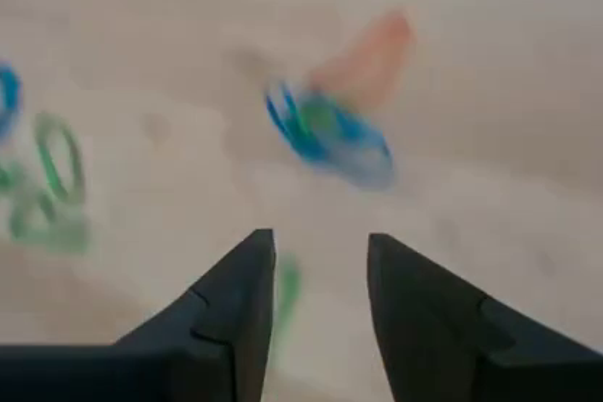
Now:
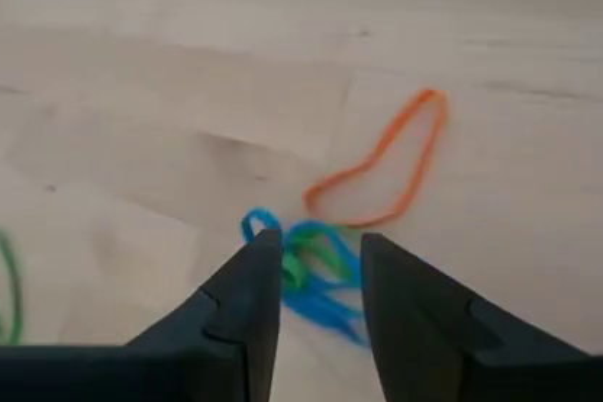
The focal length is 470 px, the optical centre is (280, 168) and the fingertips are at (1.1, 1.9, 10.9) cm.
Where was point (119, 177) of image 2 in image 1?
[161, 78]
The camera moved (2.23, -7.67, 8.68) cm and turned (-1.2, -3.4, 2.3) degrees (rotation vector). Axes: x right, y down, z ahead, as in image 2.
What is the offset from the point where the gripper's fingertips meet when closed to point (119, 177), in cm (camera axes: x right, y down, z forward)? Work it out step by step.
Match in image 1: (161, 78)
Lens distortion: small
Without the rotation = (161, 78) rotated by (1.2, 3.4, -2.3) degrees = (186, 73)
Disparity in y = 73 - 177 = -104 px
Pixels from centre = 73 - 168 = -95 px
Depth = (focal length · move down - pixels from centre · move ahead) / disparity = (470 · (-7.67) - (-95) · 8.68) / (-104) = (-3604.9 - (-824.6)) / (-104) = -2780.3 / (-104) = 26.7 cm
Right of the camera = (x - centre x) · depth / focal length = (119 - 280) · 26.7 / 470 = -9.1 cm
Down from the camera = (y - centre y) · depth / focal length = (177 - 168) · 26.7 / 470 = 0.5 cm
From the fingertips = (right, down, depth) - fingertips = (-9.1, 0.5, 26.7) - (1.1, 1.9, 10.9) = (-10.2, -1.4, 15.8) cm
Is that point where the fingertips would close? no
